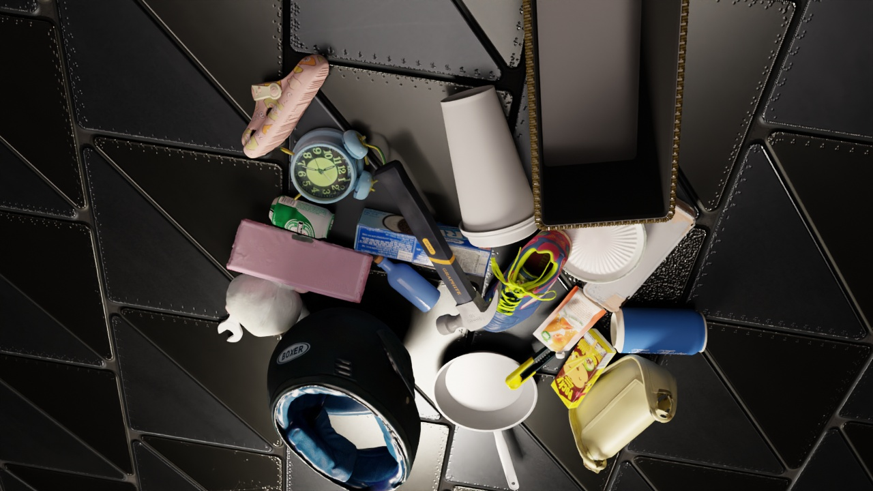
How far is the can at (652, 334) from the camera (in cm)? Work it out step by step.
Opposite edges: (610, 329), (707, 332)
Real span parallel to the image plane ~ 16.8 cm
Apparent span = sqrt((707 - 610)**2 + (332 - 329)**2) = 97 px
Focal length ~ 630 px
Distance = focal length * real span / apparent span = 630 * 16.8 / 97 = 109.1 cm
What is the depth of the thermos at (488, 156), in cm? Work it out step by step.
Opposite edges: (476, 87), (502, 246)
Real span parallel to the image plane ~ 24.3 cm
Apparent span = sqrt((502 - 476)**2 + (246 - 87)**2) = 161 px
Distance = focal length * real span / apparent span = 630 * 24.3 / 161 = 95.1 cm
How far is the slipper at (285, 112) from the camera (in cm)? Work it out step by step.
Opposite edges: (316, 54), (249, 158)
Real span parallel to the image plane ~ 18.5 cm
Apparent span = sqrt((316 - 249)**2 + (158 - 54)**2) = 124 px
Distance = focal length * real span / apparent span = 630 * 18.5 / 124 = 94.0 cm
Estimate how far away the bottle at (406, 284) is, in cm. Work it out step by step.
Opposite edges: (374, 256), (434, 306)
Real span parallel to the image plane ~ 13.7 cm
Apparent span = sqrt((434 - 374)**2 + (306 - 256)**2) = 78 px
Distance = focal length * real span / apparent span = 630 * 13.7 / 78 = 110.7 cm
